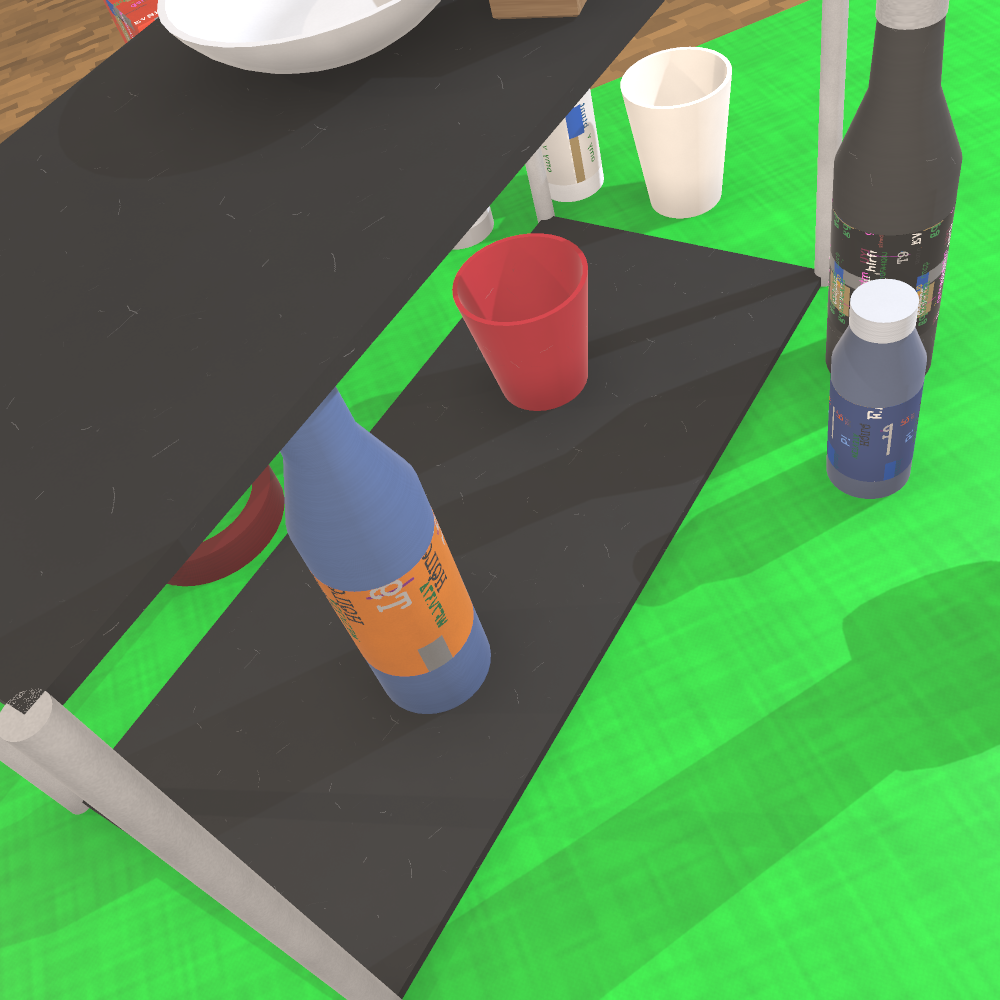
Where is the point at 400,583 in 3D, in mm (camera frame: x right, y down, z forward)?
(-43, 36, 444)

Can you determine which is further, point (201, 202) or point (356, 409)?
point (356, 409)

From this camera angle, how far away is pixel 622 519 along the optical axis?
1.903ft

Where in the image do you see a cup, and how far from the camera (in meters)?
(525, 290), 0.645 meters

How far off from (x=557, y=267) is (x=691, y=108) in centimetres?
14.5

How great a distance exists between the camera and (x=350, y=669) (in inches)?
21.91

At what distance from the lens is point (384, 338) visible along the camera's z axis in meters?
0.73

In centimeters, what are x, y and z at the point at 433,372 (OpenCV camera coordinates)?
(-4.4, -8.4, 68.6)

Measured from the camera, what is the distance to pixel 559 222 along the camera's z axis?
75.7 centimetres

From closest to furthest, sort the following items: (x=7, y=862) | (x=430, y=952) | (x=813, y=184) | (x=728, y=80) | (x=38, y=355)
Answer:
1. (x=38, y=355)
2. (x=430, y=952)
3. (x=7, y=862)
4. (x=728, y=80)
5. (x=813, y=184)

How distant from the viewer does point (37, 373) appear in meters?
0.31

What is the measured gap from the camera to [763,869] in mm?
456

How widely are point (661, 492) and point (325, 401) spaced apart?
257 millimetres

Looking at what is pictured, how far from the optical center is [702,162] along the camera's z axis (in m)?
0.70

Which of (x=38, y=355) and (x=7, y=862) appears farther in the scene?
(x=7, y=862)

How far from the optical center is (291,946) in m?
0.35

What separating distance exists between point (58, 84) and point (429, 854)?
260.6 centimetres

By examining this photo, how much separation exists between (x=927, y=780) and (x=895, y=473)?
0.16 meters
